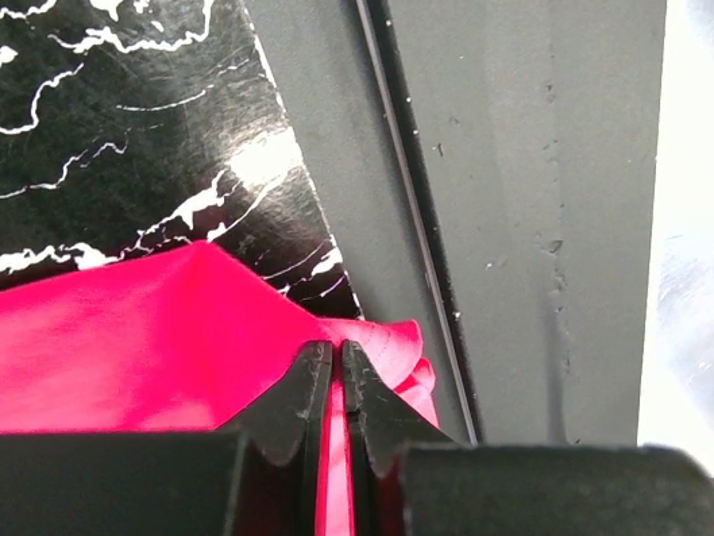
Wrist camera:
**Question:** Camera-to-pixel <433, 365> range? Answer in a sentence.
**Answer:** Seen from the camera, pixel <433, 365> lies at a depth of 0.265 m.

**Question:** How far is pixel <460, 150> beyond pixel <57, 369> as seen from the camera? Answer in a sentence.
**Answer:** From the camera, pixel <460, 150> is more distant than pixel <57, 369> by 0.033 m.

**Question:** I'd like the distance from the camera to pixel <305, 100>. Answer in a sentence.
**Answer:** The distance between the camera and pixel <305, 100> comes out to 0.177 m.

